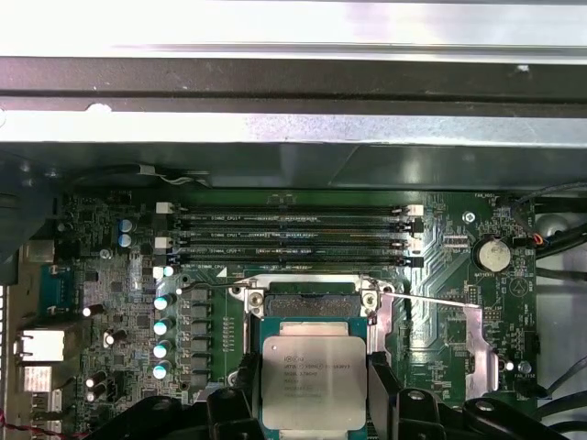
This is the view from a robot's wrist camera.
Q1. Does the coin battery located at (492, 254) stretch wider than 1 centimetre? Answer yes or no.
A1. Yes.

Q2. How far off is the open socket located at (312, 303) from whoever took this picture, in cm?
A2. ~22.4 centimetres.

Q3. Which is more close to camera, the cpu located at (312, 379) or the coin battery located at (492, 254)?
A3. The cpu.

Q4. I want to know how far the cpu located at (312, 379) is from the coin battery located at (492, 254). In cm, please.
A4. ~14.7 centimetres.

